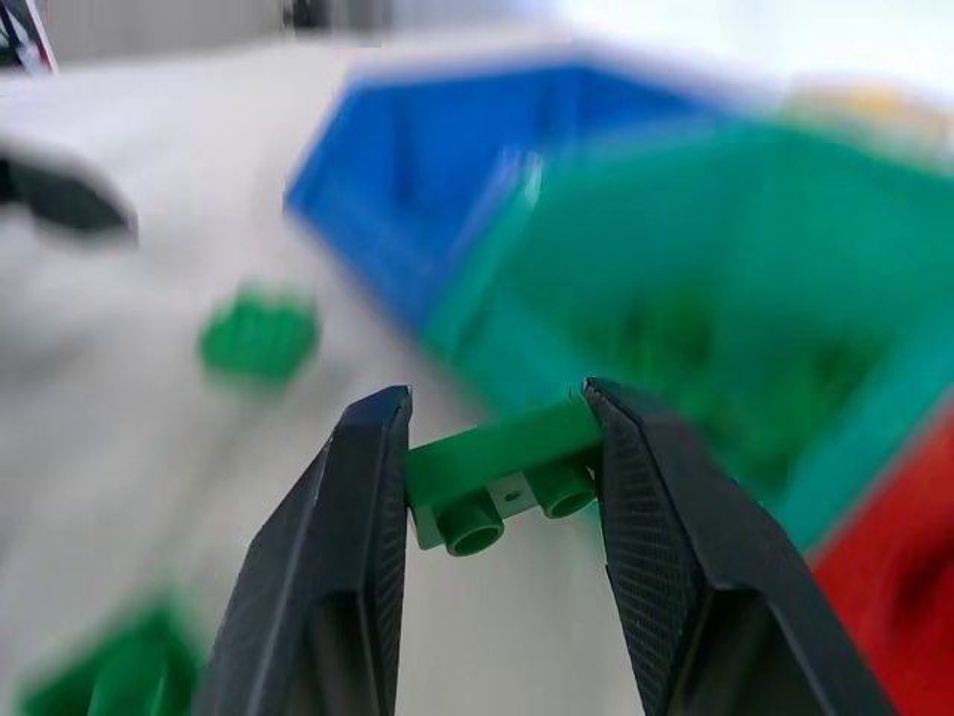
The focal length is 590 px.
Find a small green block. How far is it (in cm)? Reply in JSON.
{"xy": [263, 336], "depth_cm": 21.3}
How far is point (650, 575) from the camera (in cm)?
6.8
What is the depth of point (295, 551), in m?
0.062
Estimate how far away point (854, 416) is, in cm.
12.8
